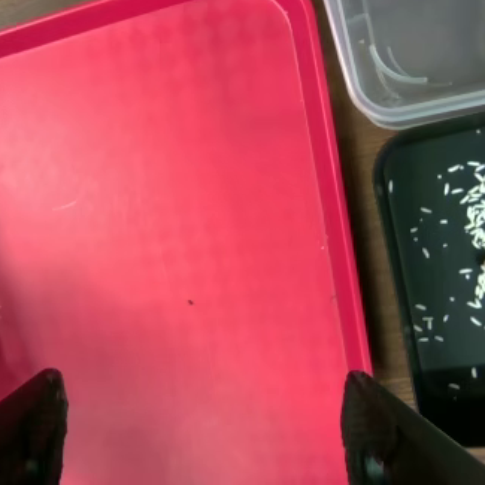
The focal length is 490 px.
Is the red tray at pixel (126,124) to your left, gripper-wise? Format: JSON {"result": true}
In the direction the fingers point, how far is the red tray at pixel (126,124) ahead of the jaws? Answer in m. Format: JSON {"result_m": 0.260}
